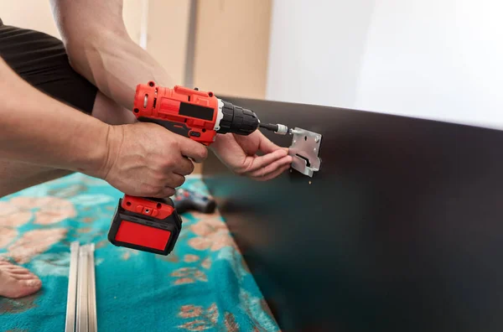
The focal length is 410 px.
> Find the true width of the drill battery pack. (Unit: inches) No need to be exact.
about 3 inches
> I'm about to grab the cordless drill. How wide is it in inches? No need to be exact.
about 7 inches
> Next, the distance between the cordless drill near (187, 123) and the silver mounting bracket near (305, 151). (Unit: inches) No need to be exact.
about 6 inches
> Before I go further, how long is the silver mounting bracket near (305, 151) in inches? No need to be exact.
about 2 inches
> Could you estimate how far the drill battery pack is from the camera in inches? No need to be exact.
about 20 inches
